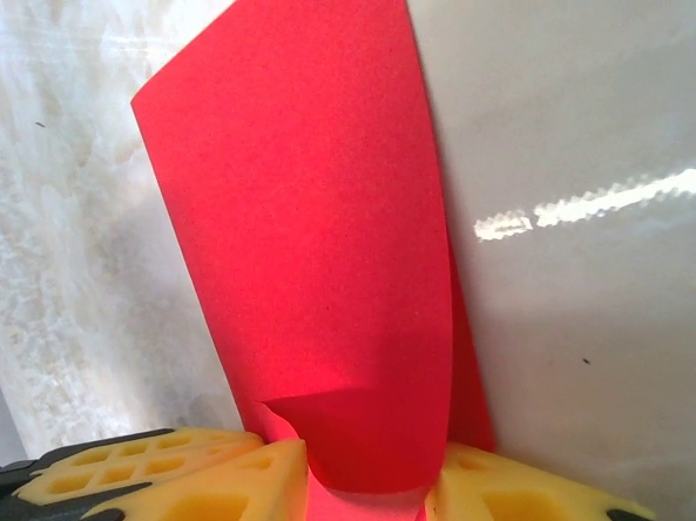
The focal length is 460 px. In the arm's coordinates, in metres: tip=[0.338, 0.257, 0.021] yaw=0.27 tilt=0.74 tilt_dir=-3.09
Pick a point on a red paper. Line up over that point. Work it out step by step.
Red paper: pixel (286, 126)
Going straight down, the gripper lands at: (398, 437)
Offset right in the picture ~ -0.029 m
Offset up in the picture ~ 0.064 m
Picture right, in the arm's axes = (cos(yaw), sin(yaw)) = (cos(0.27), sin(0.27)) = (0.964, 0.267)
Picture up, in the arm's axes = (-sin(yaw), cos(yaw)) = (-0.267, 0.964)
Move = offset right * picture right + offset up * picture up = -0.029 * (0.964, 0.267) + 0.064 * (-0.267, 0.964) = (-0.045, 0.054) m
Target = tip + move = (0.338, 0.257) + (-0.045, 0.054) = (0.293, 0.311) m
Distance to move = sqrt((-0.045)**2 + 0.054**2) = 0.070 m
Lined up to begin with (within 0.02 m)? 0.070 >= 0.02, so no
